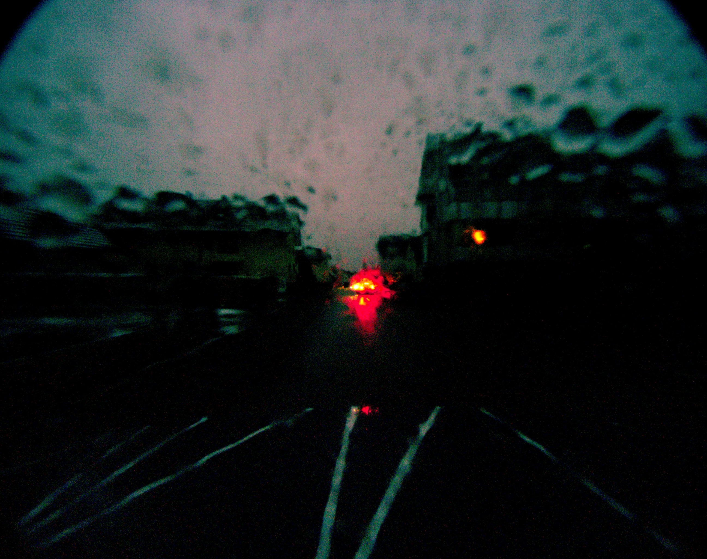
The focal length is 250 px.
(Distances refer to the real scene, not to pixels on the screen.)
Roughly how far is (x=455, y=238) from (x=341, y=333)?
46.0ft

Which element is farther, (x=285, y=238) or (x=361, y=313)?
(x=285, y=238)

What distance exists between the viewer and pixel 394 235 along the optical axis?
4773cm

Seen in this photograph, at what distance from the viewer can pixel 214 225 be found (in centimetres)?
2381

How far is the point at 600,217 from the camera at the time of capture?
16083mm

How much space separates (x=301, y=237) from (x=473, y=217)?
23.2 m

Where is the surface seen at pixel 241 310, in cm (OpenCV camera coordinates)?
(-538, 133, 1183)

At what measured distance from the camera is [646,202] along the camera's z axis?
17.4 m

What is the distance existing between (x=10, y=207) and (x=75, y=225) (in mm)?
3719

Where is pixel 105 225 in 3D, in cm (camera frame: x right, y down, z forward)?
(-2205, -503, 2199)

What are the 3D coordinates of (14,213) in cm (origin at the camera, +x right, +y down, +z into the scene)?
(-2045, -414, 1491)

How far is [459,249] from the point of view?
16.0m

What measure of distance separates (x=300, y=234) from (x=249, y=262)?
10791 millimetres

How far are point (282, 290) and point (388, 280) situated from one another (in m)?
20.5

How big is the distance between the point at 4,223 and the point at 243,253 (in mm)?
13228

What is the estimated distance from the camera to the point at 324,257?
175 ft

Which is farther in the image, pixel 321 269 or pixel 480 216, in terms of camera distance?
pixel 321 269

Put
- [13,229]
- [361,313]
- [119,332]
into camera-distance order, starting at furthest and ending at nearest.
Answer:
1. [13,229]
2. [361,313]
3. [119,332]

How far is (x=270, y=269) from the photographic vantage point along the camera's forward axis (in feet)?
80.1

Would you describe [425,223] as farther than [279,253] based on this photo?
No

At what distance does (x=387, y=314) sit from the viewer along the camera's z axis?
12041 mm

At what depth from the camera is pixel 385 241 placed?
4635 centimetres

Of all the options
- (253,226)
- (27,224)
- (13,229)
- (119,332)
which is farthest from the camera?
(253,226)
